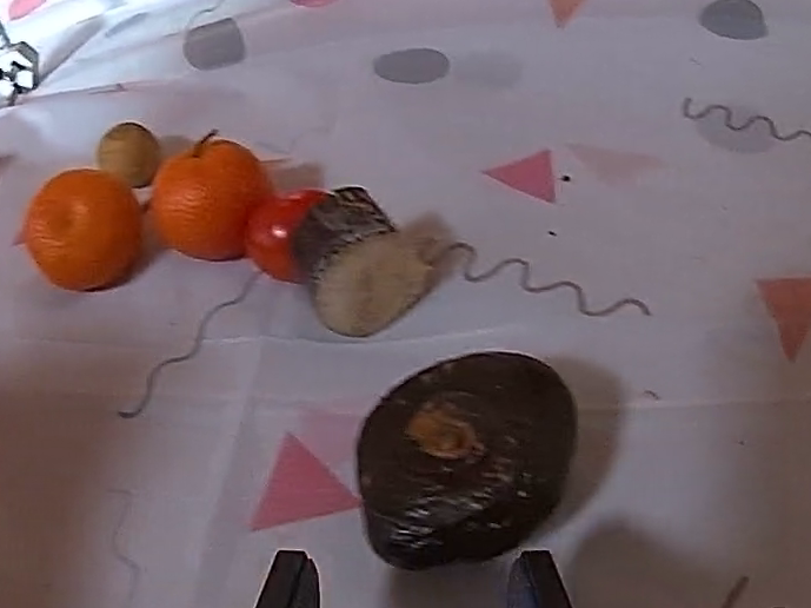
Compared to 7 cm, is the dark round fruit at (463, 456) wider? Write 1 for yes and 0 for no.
0
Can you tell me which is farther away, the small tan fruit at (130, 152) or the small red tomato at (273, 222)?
Looks like the small tan fruit.
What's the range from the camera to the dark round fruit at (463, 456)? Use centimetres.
That's 13.9 cm.
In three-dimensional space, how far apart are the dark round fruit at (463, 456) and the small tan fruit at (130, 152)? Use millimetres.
About 191 mm.
